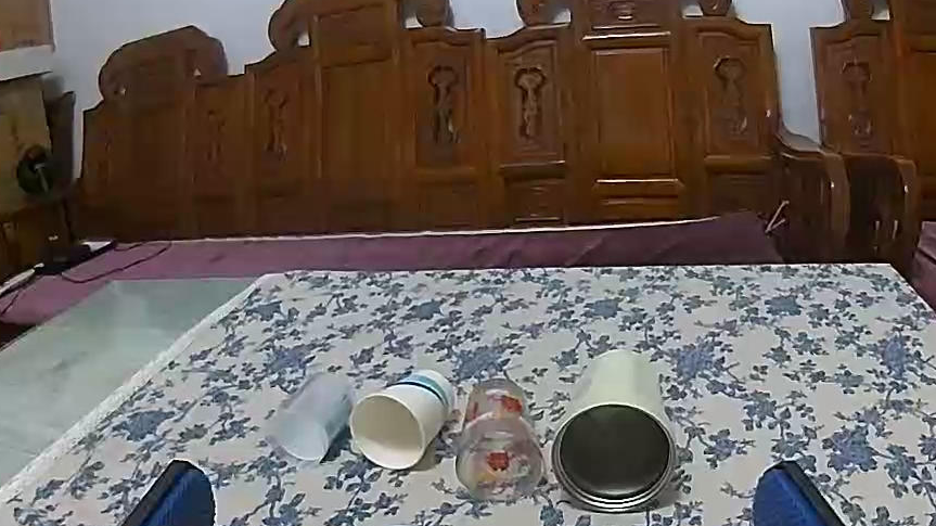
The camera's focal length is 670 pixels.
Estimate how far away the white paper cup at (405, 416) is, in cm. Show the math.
True size: about 6.4 cm
Endpoints: (371, 393), (434, 436)
Size in pixels = sqrt((434 - 371)^2 + (436 - 393)^2) = 76 px
Distance = focal length * true size / size in pixels = 670 * 6.4 / 76 = 56.4 cm
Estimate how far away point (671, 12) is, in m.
1.481
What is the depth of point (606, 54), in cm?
154.2
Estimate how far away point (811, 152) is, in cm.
102.5
